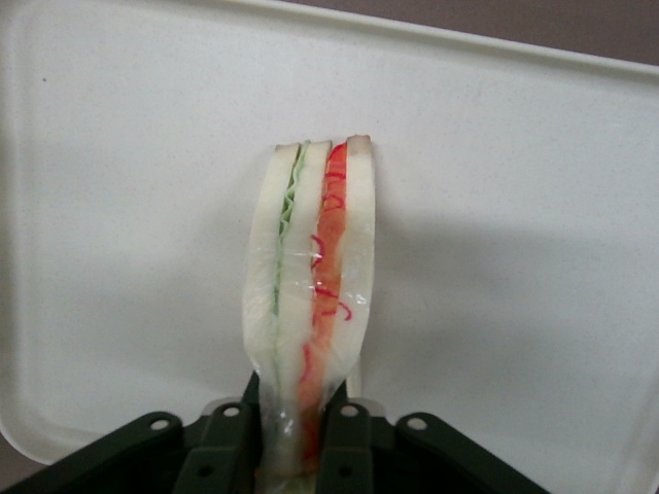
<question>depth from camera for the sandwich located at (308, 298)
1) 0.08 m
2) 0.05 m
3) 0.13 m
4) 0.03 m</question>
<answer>3</answer>
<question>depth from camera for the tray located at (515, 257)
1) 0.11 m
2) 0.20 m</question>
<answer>2</answer>
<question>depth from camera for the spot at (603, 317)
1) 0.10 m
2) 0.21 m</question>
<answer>2</answer>
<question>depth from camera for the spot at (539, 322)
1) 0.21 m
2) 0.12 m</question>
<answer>1</answer>
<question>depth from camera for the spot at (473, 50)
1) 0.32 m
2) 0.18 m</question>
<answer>2</answer>
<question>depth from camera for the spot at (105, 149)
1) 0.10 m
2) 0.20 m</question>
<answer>2</answer>
